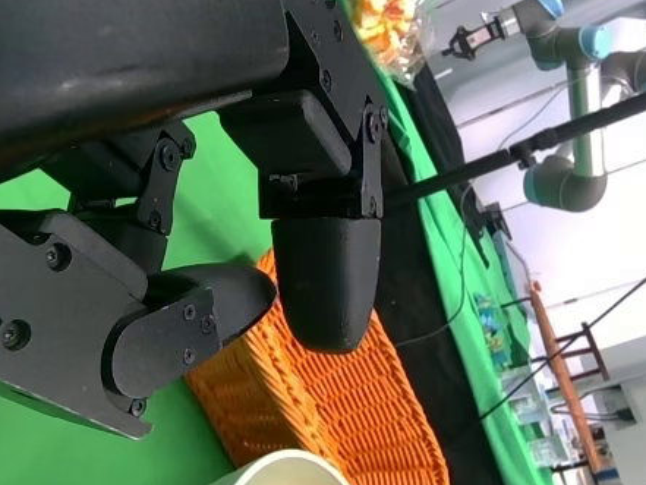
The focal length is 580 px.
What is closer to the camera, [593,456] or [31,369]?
[31,369]

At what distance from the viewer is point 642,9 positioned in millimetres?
1548

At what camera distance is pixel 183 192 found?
1.493ft

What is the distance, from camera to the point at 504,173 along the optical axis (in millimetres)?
2031

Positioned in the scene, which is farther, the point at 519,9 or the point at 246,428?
the point at 519,9

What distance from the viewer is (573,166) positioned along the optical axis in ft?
5.003

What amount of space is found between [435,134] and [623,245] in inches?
45.99

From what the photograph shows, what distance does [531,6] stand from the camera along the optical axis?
1.372 metres

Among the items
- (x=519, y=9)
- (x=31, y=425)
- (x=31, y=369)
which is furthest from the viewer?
(x=519, y=9)

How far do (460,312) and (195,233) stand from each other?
25.34 inches

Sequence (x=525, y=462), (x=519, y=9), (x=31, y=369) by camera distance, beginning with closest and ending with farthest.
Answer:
1. (x=31, y=369)
2. (x=525, y=462)
3. (x=519, y=9)

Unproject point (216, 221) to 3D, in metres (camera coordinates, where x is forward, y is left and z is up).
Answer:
(0.487, 0.091, 0.018)

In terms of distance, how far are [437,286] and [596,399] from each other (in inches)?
35.94

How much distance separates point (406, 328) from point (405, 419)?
1.553 ft

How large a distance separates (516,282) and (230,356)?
1524 mm

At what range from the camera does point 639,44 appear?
5.414 feet

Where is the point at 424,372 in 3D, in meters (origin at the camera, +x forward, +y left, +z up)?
(1.002, -0.174, -0.225)

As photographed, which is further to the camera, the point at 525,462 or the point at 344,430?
the point at 525,462

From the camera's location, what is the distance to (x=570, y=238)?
2.088m

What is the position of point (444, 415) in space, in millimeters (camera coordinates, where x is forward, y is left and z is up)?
(1020, -213, -303)

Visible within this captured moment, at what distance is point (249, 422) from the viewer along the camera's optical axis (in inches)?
14.17

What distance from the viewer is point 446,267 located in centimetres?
98.5

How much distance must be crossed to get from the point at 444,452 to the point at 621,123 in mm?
1424
